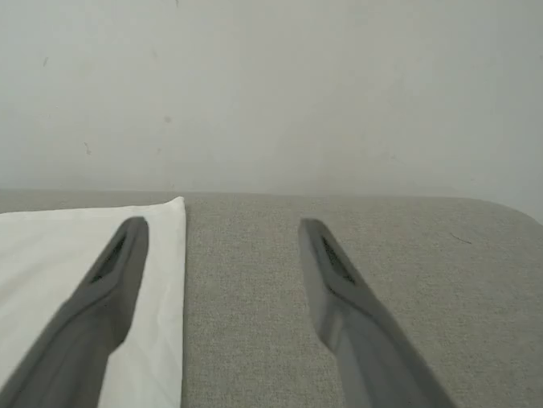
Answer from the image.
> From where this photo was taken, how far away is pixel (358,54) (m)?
0.485 m.
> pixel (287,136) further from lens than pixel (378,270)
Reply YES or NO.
YES.
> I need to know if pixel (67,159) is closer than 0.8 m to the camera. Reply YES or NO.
YES.
